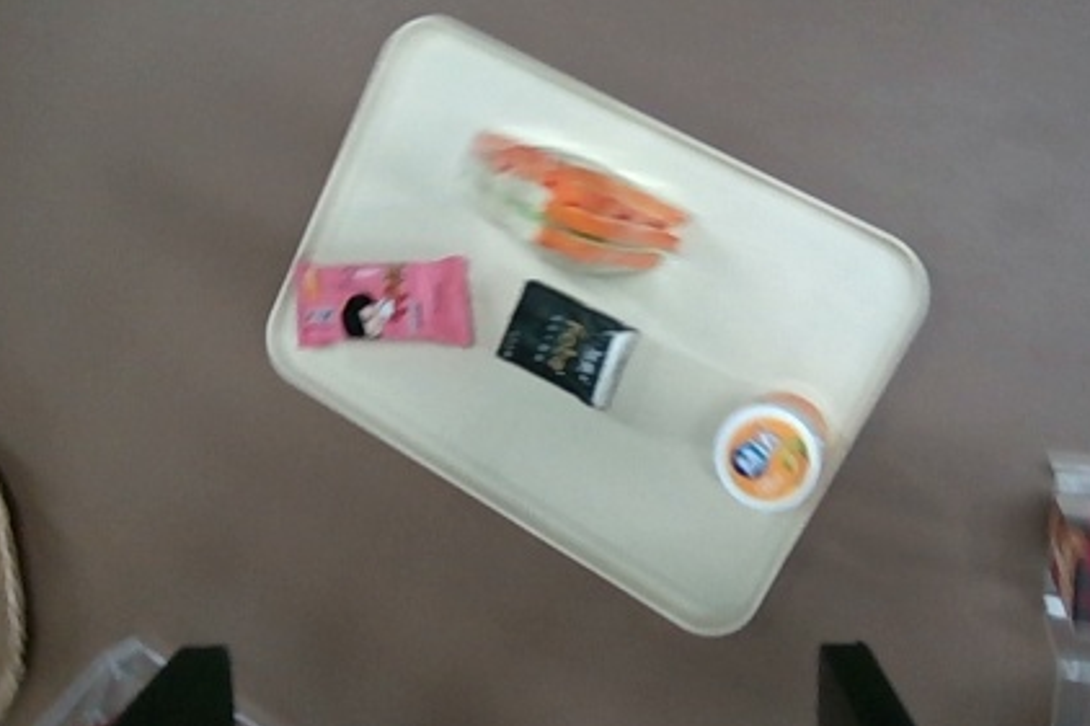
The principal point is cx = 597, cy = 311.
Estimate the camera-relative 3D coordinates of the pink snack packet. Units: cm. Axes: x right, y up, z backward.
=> (-14.5, 0.8, -63.7)
